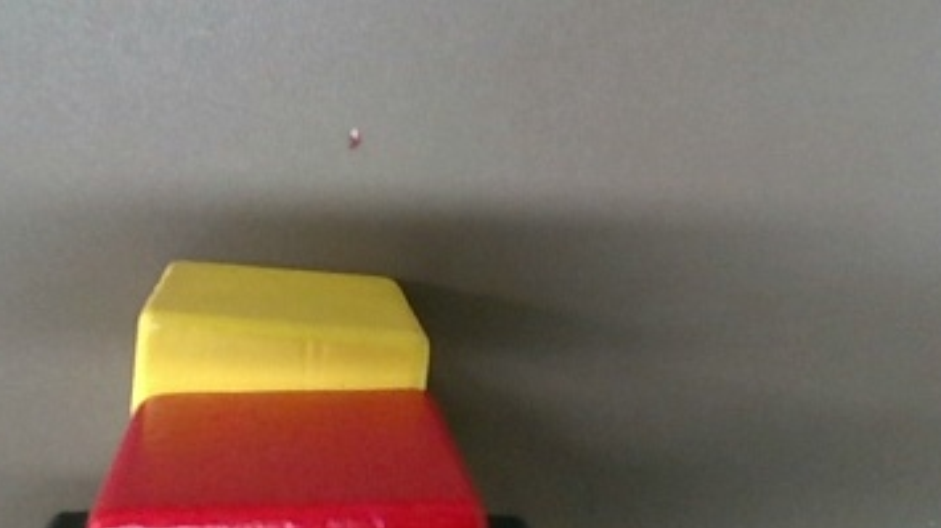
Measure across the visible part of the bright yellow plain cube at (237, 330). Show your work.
Real span ≈ 4.7 cm
Endpoints: (136, 338), (414, 318)
Span in pixels = sqrt((414 - 136)^2 + (338 - 318)^2) = 279 px
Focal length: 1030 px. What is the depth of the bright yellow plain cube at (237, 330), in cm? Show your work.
Distance = focal length * real span / span in pixels = 1030 * 4.7 / 279 = 17.4 cm
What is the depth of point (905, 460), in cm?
22.6
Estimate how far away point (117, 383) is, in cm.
21.2
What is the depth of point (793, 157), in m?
0.215
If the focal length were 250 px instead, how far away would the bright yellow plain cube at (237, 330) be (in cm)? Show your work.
Distance = focal length * real span / span in pixels = 250 * 4.7 / 279 = 4.2 cm
